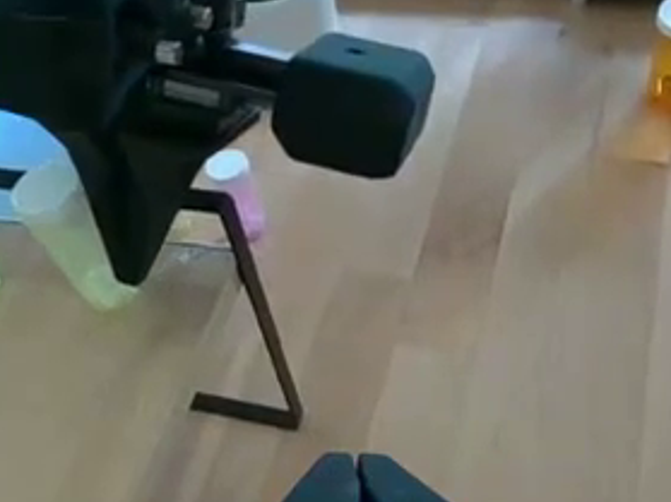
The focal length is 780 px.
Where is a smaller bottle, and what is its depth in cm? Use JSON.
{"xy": [49, 198], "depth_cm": 27.6}
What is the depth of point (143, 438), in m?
0.284
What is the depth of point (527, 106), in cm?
55.5
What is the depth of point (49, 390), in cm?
30.5
